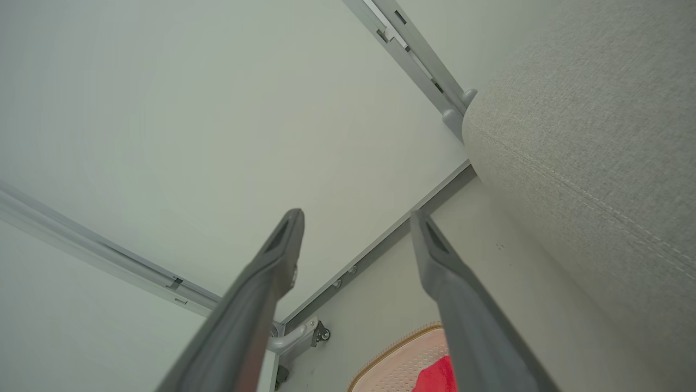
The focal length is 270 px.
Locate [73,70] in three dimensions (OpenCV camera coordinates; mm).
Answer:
(-649, -298, 594)

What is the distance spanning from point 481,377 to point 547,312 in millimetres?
552

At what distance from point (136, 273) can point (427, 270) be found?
1.032 m

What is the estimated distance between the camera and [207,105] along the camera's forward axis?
0.658 meters

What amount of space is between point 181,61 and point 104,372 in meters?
0.737

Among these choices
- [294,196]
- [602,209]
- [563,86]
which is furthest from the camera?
[294,196]

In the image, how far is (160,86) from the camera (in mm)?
628

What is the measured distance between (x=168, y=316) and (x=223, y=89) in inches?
25.87

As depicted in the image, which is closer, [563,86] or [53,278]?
[563,86]

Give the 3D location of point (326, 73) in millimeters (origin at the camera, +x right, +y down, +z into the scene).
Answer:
(-50, -298, 644)

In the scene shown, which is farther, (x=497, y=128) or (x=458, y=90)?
(x=458, y=90)

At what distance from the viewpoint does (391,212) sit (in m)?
0.839

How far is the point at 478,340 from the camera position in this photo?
0.203 feet

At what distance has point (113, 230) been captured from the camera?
0.800 m

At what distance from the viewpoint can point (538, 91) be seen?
303mm

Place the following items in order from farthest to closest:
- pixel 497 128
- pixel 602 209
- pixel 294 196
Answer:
pixel 294 196 → pixel 497 128 → pixel 602 209

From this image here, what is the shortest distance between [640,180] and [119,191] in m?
1.032

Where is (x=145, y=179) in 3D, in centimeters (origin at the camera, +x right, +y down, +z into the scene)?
(-56.5, -4.5, 73.4)

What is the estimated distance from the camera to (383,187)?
2.613ft

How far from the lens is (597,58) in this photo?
252 mm

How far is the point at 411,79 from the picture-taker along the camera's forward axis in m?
0.664

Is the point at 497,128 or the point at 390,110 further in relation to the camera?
the point at 390,110

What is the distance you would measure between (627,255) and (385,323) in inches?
25.22
